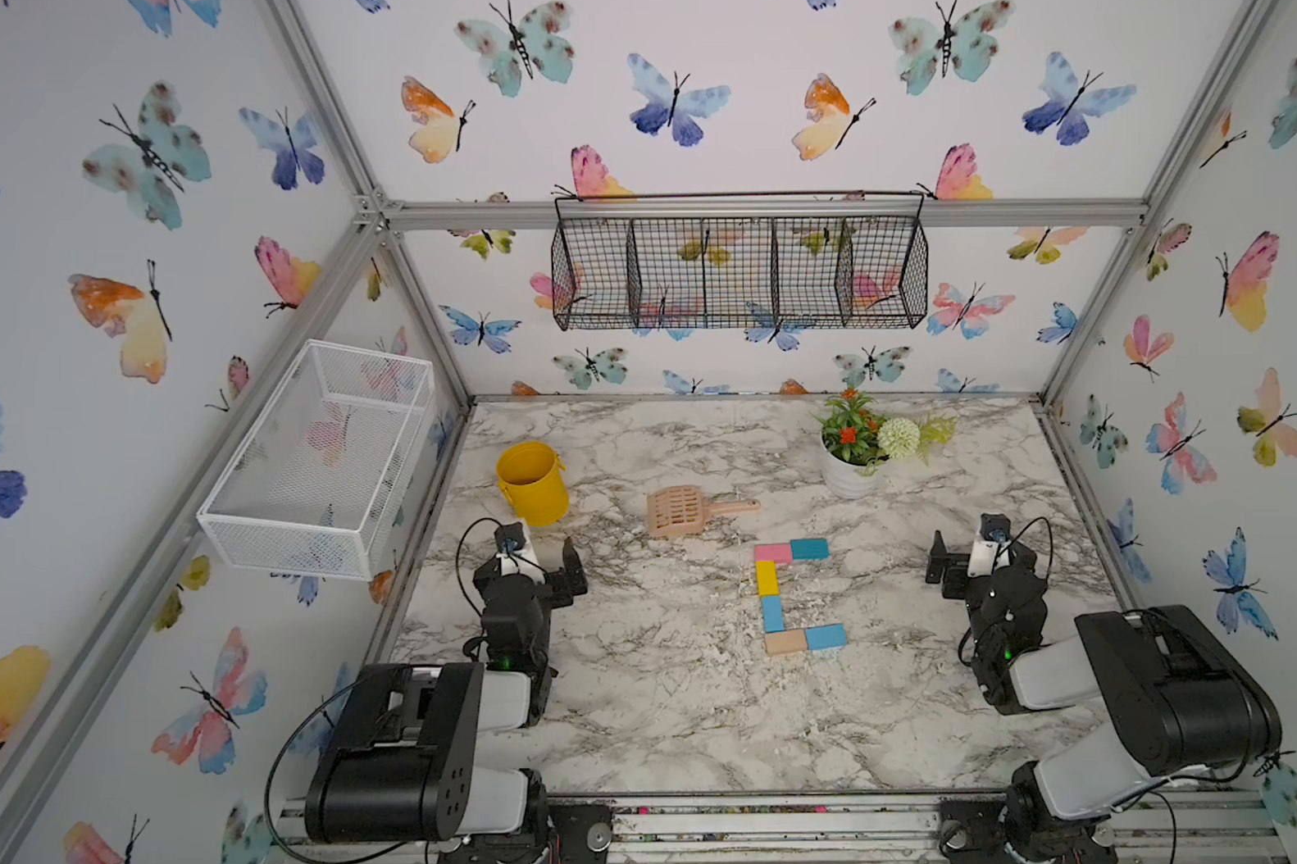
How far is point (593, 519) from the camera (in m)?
1.06
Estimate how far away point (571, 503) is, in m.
1.08
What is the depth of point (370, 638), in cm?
97.1
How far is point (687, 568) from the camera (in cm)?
99.5
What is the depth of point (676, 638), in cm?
91.8
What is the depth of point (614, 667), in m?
0.90
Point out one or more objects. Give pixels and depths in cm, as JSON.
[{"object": "teal building block", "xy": [802, 548], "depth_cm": 101.0}, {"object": "pink building block", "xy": [778, 553], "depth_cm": 100.6}, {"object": "yellow building block", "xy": [766, 580], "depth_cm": 97.2}, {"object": "beige plastic slotted scoop", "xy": [674, 511], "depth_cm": 105.0}]
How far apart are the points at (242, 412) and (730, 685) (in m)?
0.68
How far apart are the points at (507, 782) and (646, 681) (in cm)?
26.1
